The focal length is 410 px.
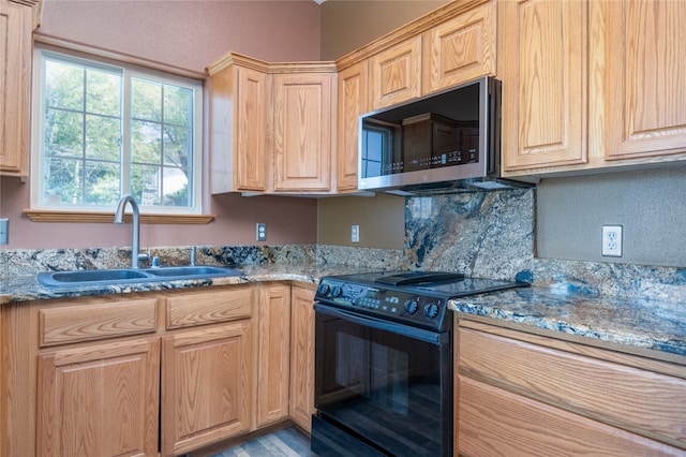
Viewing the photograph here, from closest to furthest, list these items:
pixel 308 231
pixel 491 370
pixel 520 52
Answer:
pixel 491 370 → pixel 520 52 → pixel 308 231

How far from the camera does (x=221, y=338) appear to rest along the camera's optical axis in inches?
79.4

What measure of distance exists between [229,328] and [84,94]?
1587 millimetres

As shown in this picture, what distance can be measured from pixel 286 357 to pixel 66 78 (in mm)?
1981

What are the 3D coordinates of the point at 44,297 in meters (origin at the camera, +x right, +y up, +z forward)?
(-1.13, -0.26, 1.53)

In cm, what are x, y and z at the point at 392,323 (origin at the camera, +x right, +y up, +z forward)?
(20, -37, 159)

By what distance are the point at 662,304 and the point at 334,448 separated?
1453 millimetres

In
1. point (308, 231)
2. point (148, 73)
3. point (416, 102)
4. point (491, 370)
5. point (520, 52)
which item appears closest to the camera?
point (491, 370)

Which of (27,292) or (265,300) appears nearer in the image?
(27,292)

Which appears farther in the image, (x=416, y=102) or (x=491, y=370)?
(x=416, y=102)

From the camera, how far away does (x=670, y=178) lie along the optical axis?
147 cm

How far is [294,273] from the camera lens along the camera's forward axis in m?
2.23

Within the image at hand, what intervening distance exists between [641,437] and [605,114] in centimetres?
100

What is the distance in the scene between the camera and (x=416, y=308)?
4.99ft

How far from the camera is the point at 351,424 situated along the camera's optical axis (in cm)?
182

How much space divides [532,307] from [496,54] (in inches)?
41.7

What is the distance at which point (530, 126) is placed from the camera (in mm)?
1598

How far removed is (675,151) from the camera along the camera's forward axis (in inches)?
48.9

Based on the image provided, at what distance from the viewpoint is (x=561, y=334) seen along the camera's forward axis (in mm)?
1153

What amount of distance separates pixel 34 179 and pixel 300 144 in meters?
1.43

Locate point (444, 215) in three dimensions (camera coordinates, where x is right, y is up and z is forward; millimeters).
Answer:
(557, 74, 2234)

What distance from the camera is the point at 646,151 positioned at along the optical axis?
130 cm

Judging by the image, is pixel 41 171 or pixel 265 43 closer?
pixel 41 171
